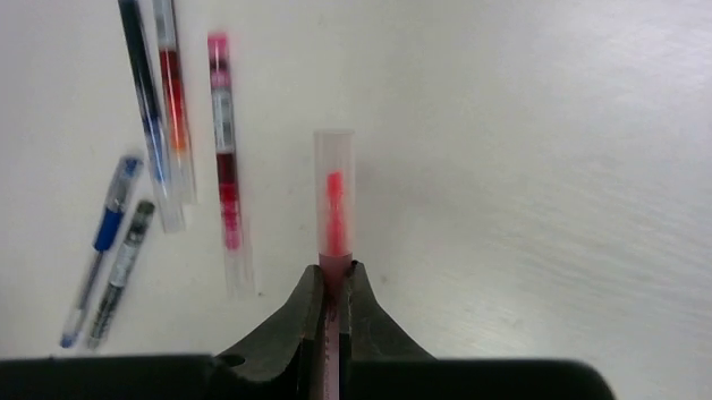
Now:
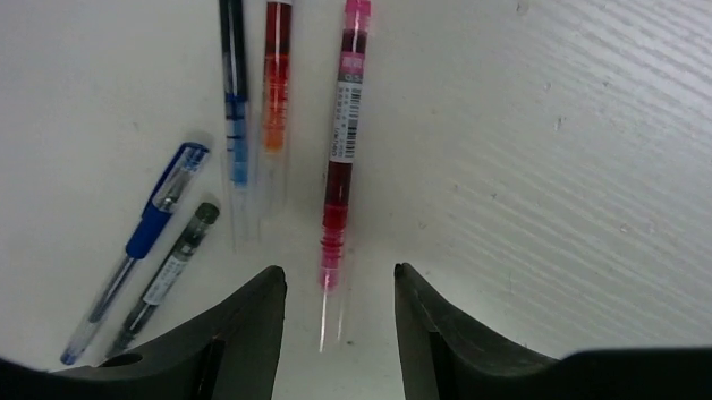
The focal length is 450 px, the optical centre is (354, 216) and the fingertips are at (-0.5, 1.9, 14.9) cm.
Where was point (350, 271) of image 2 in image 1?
[248, 233]
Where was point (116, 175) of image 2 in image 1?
[81, 190]
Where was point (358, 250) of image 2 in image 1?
[250, 216]
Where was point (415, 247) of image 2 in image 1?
[288, 209]
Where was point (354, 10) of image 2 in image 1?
[213, 42]
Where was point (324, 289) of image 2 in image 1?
[230, 249]
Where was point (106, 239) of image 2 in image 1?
[80, 241]
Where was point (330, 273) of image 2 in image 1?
[232, 236]
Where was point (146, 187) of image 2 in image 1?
[102, 196]
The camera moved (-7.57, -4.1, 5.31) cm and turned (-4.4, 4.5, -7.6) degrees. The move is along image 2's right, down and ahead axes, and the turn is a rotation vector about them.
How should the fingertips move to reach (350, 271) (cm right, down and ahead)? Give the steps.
Same point in image 1: (248, 233)
Lens distortion: small
With the camera's turn undone = (248, 233) rotated by (4.4, -4.5, 7.6) degrees = (211, 182)
Parallax in x = 211 - 350 = -139 px
Pixels from centre = 211 - 354 = -143 px
Depth = (focal length * move right - pixels from centre * move ahead) / parallax = (450 * (-7.57) - (-143) * 5.31) / (-139) = (-3406.5 - (-759.33)) / (-139) = -2647.17 / (-139) = 19.0 cm
Right of the camera = (x - centre x) * depth / focal length = (350 - 354) * 19.0 / 450 = -0.2 cm
Down from the camera = (y - centre y) * depth / focal length = (271 - 216) * 19.0 / 450 = 2.3 cm
Offset = (right, down, depth) - fingertips = (-0.2, 2.3, 19.0) - (-0.5, 1.9, 14.9) = (0.3, 0.4, 4.1) cm
Between the fingers? no
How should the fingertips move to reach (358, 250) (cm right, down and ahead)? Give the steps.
Same point in image 1: (250, 216)
Lens distortion: small
With the camera's turn undone = (250, 216) rotated by (4.4, -4.5, 7.6) degrees = (215, 165)
Parallax in x = 215 - 358 = -143 px
Pixels from centre = 215 - 354 = -139 px
Depth = (focal length * move right - pixels from centre * move ahead) / parallax = (450 * (-7.57) - (-139) * 5.31) / (-143) = (-3406.5 - (-738.09)) / (-143) = -2668.41 / (-143) = 18.7 cm
Right of the camera = (x - centre x) * depth / focal length = (358 - 354) * 18.7 / 450 = 0.2 cm
Down from the camera = (y - centre y) * depth / focal length = (250 - 216) * 18.7 / 450 = 1.4 cm
Offset = (right, down, depth) - fingertips = (0.2, 1.4, 18.7) - (-0.5, 1.9, 14.9) = (0.7, -0.5, 3.8) cm
Between the fingers? no
